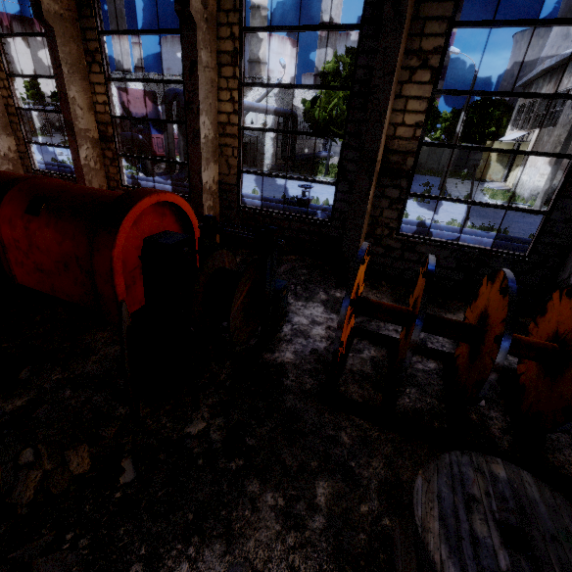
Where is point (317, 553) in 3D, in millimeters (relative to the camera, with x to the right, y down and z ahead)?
(301, 2566, 2937)

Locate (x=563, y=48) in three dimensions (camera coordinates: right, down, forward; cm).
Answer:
(7043, -6027, 8358)

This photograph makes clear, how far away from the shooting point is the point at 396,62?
5993 millimetres

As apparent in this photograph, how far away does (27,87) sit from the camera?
62.2 m

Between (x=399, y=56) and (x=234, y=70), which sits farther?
(x=234, y=70)

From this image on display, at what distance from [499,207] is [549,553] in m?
6.40

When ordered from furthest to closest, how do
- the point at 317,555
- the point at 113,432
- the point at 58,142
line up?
the point at 58,142 → the point at 113,432 → the point at 317,555

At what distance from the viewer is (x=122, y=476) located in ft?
11.1

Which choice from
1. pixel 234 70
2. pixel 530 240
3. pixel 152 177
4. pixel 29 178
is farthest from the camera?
pixel 152 177

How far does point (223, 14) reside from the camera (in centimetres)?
745

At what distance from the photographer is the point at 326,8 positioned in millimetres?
80551

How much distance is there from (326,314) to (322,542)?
4.39 metres

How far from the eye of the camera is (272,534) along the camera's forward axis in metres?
3.04

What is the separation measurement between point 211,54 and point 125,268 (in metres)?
5.71

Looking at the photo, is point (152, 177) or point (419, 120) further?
point (152, 177)

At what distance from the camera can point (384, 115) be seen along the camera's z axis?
6.38m

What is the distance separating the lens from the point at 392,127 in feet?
23.3

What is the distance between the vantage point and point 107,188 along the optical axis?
10.8 metres

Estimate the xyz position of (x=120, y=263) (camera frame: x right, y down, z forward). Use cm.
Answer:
(-281, -37, 526)

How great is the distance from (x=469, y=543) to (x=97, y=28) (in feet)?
42.6

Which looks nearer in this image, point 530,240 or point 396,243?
point 396,243

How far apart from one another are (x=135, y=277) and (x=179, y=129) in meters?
13.6

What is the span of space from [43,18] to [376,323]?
1134 cm
